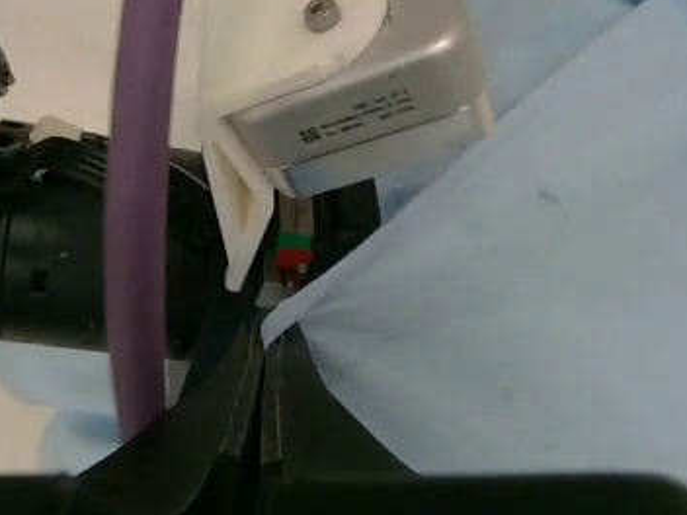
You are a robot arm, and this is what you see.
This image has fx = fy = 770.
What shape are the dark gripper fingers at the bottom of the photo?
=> They are wedge-shaped, narrowing toward their tips.
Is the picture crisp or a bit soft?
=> It is a bit soft, and the small printed label is hard to read.
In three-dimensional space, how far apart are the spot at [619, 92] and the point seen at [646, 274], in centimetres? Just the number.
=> 7.3
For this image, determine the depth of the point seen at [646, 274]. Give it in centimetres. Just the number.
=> 30.6
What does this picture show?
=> Dark gripper fingers are pinching a piece of light blue fabric, with a silver and white device, a purple tube and a black cylindrical part nearby.
